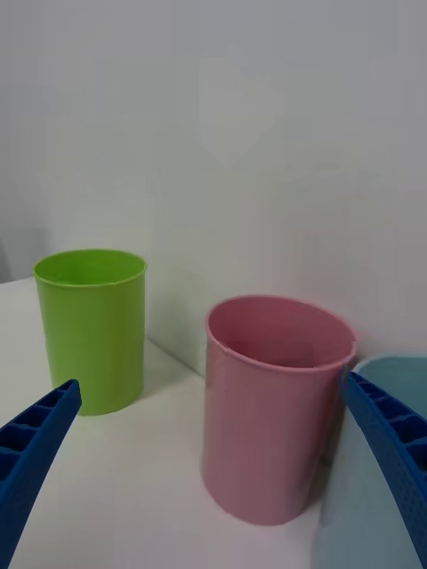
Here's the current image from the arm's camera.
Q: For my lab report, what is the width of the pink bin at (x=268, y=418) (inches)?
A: 5.6 in.
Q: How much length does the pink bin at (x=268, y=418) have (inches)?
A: 10.6 in.
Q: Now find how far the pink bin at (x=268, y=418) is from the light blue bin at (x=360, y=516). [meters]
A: 0.107 m.
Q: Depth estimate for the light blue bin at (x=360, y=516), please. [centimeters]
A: 28.4 cm.
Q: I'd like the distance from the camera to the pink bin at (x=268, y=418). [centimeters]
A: 34.1 cm.
